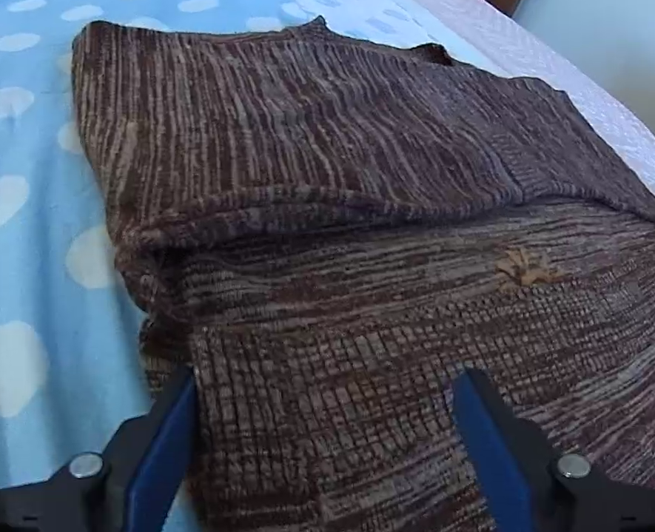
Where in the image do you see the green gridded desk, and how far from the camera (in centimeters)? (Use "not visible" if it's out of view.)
not visible

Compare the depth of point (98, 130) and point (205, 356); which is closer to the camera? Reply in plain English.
Of point (98, 130) and point (205, 356), the camera is closer to point (205, 356).

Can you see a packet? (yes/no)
No

